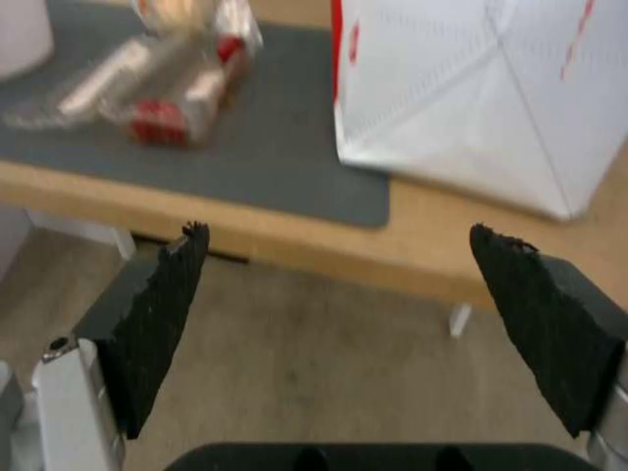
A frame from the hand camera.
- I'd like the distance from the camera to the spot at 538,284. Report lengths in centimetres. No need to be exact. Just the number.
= 9
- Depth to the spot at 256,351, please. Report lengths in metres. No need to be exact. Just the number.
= 1.06
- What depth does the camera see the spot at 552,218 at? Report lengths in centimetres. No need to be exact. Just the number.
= 26
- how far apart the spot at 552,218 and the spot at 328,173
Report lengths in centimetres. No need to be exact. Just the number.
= 19
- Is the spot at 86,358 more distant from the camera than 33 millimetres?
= Yes.
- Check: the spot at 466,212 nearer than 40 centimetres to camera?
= Yes.
